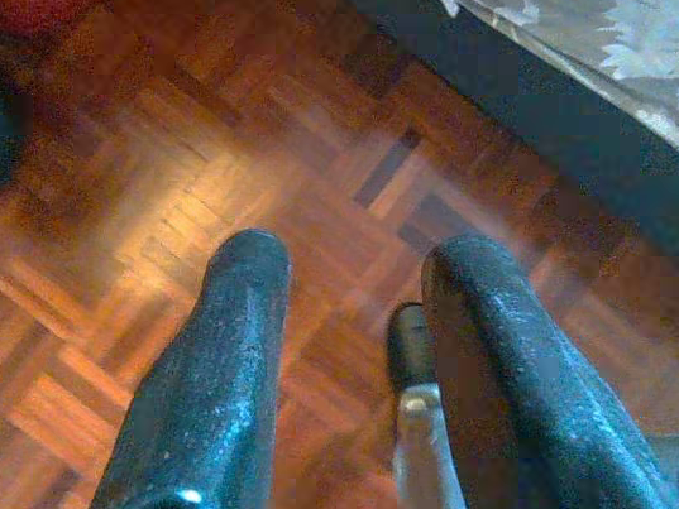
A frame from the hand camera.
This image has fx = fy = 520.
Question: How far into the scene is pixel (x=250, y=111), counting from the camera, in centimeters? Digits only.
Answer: 66.2

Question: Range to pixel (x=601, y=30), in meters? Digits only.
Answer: 0.390

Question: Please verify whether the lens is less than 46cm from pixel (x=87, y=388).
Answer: No.

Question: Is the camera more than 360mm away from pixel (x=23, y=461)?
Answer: Yes.

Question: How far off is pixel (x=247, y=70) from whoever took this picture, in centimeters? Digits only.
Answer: 66.2

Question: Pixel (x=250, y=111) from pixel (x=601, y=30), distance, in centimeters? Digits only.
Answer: 41.9

